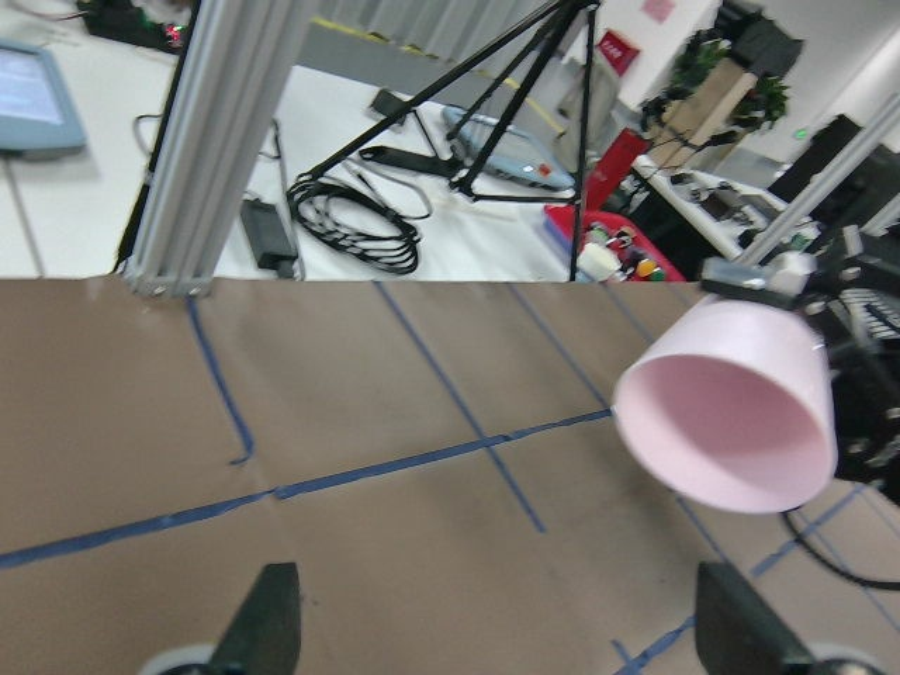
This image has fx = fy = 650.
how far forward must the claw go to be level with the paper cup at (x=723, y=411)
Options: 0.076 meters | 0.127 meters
0.127 meters

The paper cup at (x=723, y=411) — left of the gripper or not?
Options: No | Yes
No

